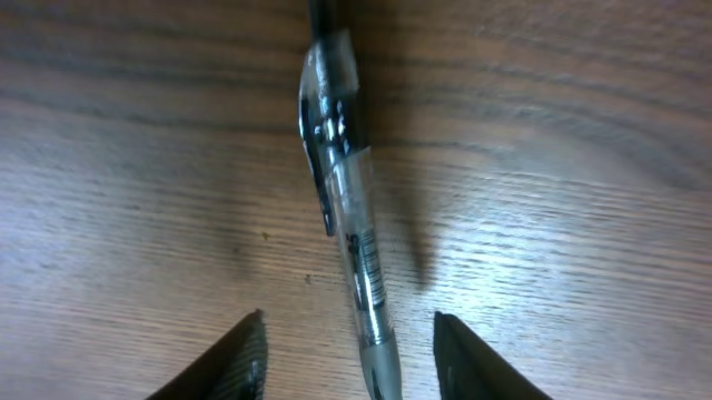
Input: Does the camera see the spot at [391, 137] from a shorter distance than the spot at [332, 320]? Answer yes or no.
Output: yes
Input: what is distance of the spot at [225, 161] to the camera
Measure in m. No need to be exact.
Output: Looks like 0.09 meters.
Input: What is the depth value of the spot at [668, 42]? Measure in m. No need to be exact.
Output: Looks like 0.08 meters.
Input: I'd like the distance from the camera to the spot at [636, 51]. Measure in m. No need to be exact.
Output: Its depth is about 0.08 meters.
